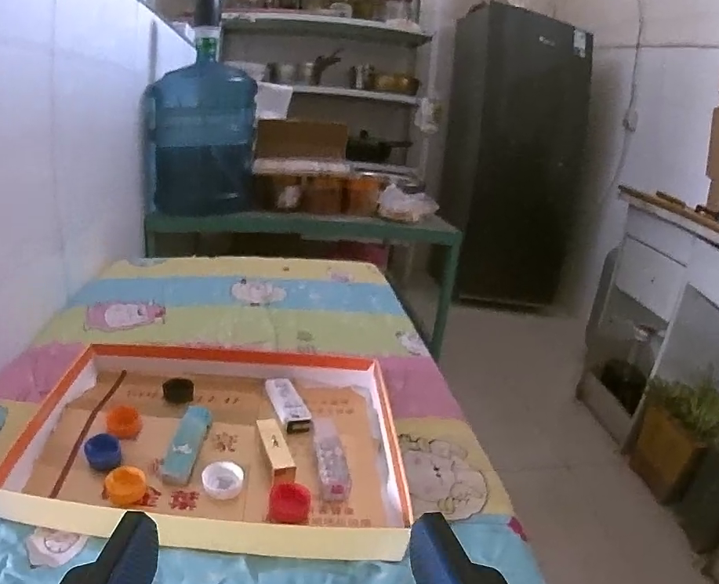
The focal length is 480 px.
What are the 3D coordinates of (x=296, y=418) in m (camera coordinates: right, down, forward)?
(-0.053, 0.107, 0.402)

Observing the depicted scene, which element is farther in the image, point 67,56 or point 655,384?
point 655,384

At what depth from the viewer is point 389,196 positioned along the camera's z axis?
128.5 cm

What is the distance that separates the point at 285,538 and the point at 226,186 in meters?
1.058

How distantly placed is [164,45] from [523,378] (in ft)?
5.270

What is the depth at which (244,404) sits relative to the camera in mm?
431

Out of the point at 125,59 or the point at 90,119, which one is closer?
the point at 90,119

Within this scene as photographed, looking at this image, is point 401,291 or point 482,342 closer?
point 482,342

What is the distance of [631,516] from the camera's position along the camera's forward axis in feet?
3.438

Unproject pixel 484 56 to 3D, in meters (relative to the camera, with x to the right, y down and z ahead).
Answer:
(0.576, -1.068, 1.936)

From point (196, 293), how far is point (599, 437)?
52.26 inches

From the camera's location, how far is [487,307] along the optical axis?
2336 mm

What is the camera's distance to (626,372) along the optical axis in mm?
1460

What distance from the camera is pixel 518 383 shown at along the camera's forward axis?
5.454 ft

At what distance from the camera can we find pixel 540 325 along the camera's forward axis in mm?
2227

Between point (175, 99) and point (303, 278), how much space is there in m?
0.645

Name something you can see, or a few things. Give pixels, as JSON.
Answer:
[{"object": "clear blister pack", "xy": [332, 464]}]

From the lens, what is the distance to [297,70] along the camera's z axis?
2.101 meters
